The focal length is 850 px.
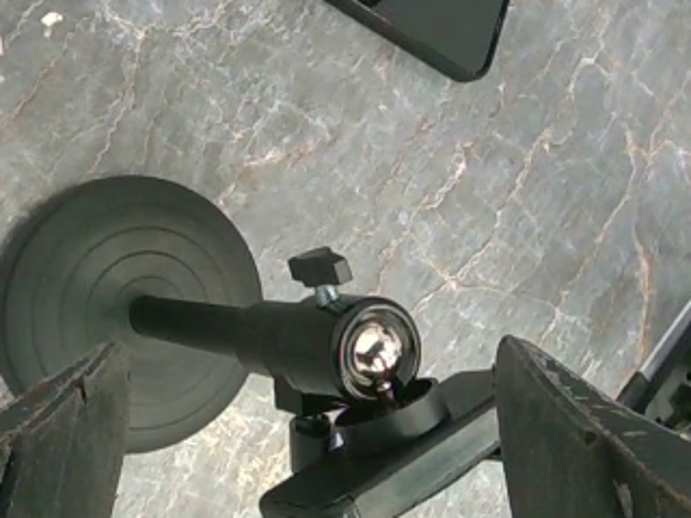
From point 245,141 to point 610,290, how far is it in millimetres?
253

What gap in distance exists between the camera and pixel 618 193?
20.34 inches

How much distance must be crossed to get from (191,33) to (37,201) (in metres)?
0.099

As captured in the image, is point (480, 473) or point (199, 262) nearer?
point (199, 262)

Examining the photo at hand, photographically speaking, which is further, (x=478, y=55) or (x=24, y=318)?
(x=478, y=55)

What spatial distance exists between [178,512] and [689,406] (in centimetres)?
33.7

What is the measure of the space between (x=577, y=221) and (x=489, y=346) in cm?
9.8

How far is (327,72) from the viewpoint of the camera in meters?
0.402

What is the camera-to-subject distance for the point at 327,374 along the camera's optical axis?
0.201 metres

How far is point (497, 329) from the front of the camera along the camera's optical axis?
0.461 metres

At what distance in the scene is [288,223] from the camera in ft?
1.280

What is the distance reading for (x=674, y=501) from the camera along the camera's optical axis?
0.259 feet

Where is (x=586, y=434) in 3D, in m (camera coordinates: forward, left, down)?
(0.100, -0.028, 0.021)

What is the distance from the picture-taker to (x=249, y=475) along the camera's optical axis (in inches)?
14.84

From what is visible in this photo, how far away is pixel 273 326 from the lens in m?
0.225

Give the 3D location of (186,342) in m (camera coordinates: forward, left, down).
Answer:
(0.287, 0.054, 0.028)

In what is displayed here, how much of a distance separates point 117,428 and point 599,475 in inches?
3.16

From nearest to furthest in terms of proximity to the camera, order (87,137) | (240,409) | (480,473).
(87,137)
(240,409)
(480,473)

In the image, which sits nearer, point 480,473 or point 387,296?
point 387,296

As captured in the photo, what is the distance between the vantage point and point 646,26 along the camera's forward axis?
0.532 meters

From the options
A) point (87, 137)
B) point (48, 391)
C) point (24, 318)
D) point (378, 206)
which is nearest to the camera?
point (48, 391)

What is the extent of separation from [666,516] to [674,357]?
49.3 cm

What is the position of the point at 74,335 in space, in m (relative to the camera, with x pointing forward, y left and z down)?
(0.323, 0.104, 0.029)
